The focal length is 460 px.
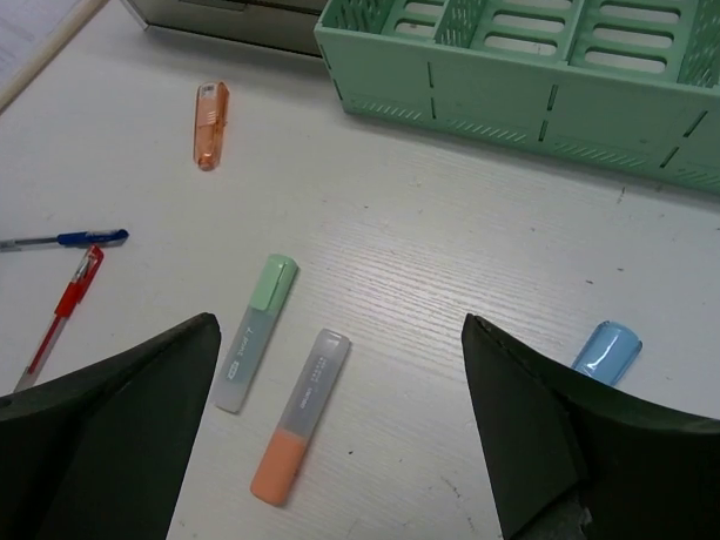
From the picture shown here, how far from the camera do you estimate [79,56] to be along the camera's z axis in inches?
19.19

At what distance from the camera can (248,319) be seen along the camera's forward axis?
33.6 cm

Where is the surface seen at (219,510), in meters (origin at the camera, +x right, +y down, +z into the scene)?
(-0.096, 0.164, 0.310)

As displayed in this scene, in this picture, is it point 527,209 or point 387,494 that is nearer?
point 387,494

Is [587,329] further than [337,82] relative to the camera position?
No

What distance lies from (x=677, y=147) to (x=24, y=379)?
511 millimetres

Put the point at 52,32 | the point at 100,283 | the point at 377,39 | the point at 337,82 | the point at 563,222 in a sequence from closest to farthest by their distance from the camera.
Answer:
1. the point at 377,39
2. the point at 563,222
3. the point at 337,82
4. the point at 100,283
5. the point at 52,32

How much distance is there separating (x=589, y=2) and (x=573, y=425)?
16.15 inches

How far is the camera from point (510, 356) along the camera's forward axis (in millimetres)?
107

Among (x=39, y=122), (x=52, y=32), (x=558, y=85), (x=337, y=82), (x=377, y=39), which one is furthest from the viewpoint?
(x=52, y=32)

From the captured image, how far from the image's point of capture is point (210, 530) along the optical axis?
1.008 feet

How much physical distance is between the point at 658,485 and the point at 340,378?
0.276 metres

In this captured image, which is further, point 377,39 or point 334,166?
point 334,166

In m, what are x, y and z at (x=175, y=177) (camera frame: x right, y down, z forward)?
(-0.164, -0.082, 0.408)

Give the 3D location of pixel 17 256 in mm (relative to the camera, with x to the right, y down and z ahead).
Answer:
(-316, -12, 419)

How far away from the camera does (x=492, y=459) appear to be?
11.9cm

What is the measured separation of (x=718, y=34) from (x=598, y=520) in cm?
36.0

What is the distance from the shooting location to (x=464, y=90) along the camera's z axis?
0.311m

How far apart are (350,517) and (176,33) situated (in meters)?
0.472

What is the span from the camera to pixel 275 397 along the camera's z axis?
32.7cm

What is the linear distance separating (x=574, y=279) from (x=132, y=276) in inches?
13.61

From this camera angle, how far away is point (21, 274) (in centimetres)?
41.1

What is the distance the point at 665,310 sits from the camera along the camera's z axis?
29.2cm
